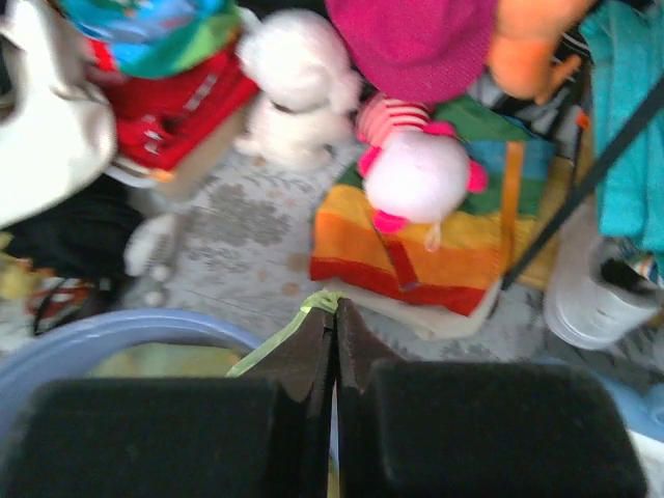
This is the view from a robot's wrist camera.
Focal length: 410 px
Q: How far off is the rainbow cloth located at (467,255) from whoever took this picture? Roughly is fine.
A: 0.47 meters
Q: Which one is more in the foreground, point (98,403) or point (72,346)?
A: point (98,403)
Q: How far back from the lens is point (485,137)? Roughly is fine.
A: 0.51 meters
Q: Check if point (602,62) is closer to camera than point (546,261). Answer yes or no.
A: yes
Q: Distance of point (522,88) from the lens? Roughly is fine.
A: 0.43 meters
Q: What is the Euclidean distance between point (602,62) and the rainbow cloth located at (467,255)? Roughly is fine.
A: 0.22 meters
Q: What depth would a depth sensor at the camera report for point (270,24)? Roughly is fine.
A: 0.45 meters
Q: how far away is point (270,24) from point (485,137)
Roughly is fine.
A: 0.29 meters
